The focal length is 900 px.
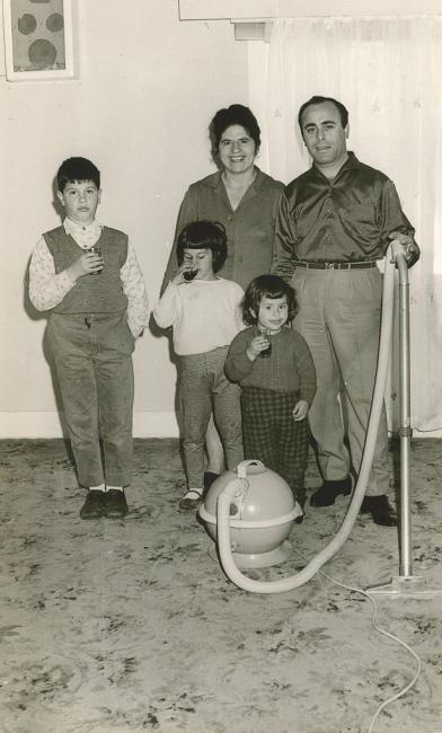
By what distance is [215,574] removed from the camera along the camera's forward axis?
291 cm

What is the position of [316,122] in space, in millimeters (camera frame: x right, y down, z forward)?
(339, -867, 3199)

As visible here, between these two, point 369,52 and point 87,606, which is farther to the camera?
point 369,52

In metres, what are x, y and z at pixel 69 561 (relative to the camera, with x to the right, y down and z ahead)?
(-0.52, 0.66, 3.07)

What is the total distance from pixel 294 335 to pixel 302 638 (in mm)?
1185

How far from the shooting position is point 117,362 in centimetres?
336

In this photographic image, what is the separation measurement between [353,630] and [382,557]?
0.55 m

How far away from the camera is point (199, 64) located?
431 cm

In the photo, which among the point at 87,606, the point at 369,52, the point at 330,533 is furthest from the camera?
the point at 369,52

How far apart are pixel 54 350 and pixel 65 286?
28cm

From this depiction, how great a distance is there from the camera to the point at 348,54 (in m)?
4.15

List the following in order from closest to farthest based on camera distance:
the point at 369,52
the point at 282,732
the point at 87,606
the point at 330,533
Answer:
the point at 282,732, the point at 87,606, the point at 330,533, the point at 369,52

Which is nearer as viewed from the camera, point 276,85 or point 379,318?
point 379,318

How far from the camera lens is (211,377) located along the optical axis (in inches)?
134

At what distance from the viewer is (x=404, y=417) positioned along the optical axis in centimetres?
266

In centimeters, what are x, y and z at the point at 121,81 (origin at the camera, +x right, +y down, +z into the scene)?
(-48, -138, 436)

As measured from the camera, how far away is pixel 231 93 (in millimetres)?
4316

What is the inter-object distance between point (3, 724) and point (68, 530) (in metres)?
1.28

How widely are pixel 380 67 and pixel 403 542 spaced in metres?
2.39

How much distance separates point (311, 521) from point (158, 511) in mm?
610

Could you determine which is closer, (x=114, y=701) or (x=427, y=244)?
(x=114, y=701)

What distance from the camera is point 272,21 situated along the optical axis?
13.6ft

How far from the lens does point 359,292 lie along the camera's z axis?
10.7 ft
